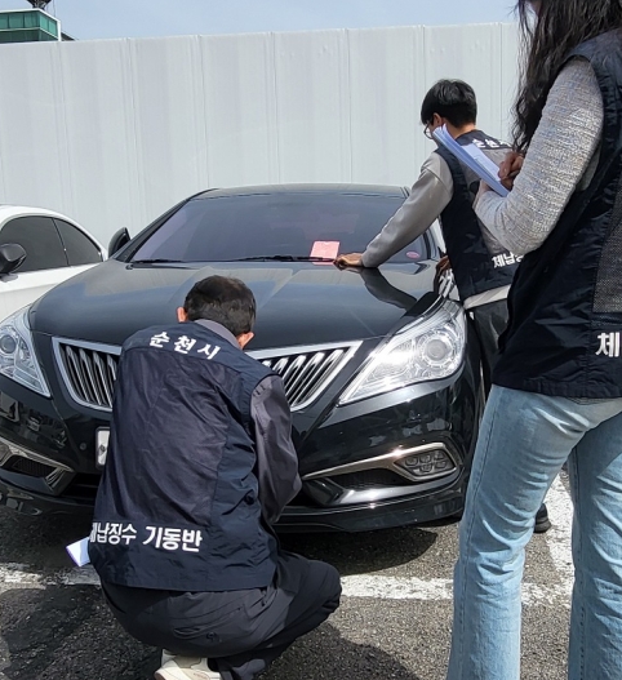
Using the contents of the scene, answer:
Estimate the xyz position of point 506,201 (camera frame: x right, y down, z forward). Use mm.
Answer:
(387, -273, 1566)

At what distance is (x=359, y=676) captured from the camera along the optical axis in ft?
7.36

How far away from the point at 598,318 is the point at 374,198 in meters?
2.85

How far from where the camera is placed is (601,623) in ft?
5.54

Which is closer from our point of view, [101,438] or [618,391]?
[618,391]

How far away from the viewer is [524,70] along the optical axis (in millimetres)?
1619

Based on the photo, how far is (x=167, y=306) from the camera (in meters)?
2.92

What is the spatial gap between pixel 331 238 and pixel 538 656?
7.07 feet

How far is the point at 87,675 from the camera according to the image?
226cm

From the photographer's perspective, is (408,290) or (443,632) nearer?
(443,632)

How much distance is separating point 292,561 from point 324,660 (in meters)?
0.40

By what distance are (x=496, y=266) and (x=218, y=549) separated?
145 cm

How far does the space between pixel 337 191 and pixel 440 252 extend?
36.3 inches

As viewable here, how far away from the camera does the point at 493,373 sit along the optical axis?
5.53ft

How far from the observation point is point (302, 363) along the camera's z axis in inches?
103

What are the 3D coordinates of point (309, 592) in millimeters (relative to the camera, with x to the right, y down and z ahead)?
(-5, 683, 2126)

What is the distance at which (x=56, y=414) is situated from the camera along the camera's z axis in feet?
8.84

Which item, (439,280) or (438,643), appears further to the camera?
(439,280)

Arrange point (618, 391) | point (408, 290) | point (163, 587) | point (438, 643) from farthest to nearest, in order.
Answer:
point (408, 290)
point (438, 643)
point (163, 587)
point (618, 391)

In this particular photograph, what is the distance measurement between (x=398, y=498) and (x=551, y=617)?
25.0 inches

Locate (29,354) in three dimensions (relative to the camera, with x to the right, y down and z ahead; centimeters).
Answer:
(-103, 5, 289)

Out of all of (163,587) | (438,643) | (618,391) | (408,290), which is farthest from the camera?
(408,290)

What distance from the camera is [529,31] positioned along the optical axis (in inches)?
63.3
